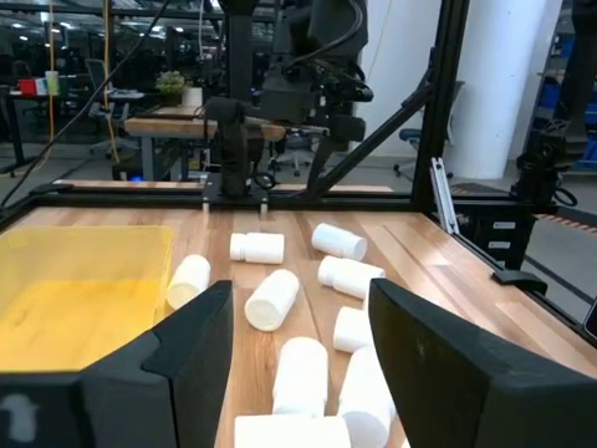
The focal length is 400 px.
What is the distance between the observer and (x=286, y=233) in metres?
0.657

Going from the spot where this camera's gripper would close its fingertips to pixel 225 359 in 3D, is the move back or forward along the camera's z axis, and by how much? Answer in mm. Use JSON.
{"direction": "back", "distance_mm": 19}

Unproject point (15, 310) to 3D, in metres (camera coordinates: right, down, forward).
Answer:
(-0.297, 0.091, 0.398)

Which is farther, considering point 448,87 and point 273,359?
point 448,87

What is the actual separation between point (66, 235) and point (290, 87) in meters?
0.307

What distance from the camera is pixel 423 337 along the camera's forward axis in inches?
3.04

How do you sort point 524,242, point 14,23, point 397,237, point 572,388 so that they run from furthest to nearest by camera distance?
point 14,23 > point 524,242 > point 397,237 > point 572,388

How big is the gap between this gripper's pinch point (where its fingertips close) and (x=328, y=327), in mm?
320

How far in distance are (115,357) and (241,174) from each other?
0.680 m

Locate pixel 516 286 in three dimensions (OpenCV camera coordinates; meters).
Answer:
(0.282, 0.081, 0.540)

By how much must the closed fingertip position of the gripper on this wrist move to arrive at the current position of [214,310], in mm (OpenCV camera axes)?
(-20, -2, -26)

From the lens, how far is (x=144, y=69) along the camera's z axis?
11.385ft

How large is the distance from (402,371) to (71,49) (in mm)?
4451

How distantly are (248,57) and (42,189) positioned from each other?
0.477 metres

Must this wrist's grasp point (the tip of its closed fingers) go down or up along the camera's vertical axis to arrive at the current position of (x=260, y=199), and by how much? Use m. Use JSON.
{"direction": "up", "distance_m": 0.065}

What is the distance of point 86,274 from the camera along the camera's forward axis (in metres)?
0.462

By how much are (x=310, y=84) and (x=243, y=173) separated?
32.2 centimetres

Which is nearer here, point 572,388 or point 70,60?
point 572,388

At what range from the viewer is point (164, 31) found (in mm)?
3387

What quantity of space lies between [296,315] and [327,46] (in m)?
0.275

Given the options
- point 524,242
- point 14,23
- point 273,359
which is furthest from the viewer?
point 14,23

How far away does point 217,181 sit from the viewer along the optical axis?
0.816m

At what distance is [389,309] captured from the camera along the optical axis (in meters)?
0.092

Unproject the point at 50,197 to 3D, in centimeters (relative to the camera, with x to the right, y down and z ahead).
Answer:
(-47.0, -5.1, 72.7)

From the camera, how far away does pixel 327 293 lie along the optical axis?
486 millimetres

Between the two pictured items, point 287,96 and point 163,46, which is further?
point 163,46

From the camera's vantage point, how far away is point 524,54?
10.714ft
